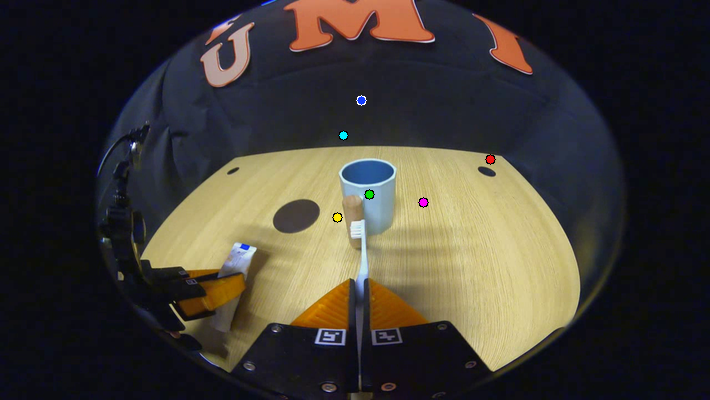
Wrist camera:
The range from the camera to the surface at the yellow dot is 13 in.
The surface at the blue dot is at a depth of 17 in.
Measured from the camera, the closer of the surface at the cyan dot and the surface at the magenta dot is the surface at the magenta dot.
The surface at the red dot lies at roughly 18 in from the camera.
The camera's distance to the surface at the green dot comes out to 9 in.
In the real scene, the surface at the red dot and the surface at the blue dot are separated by 18 in, point to point.
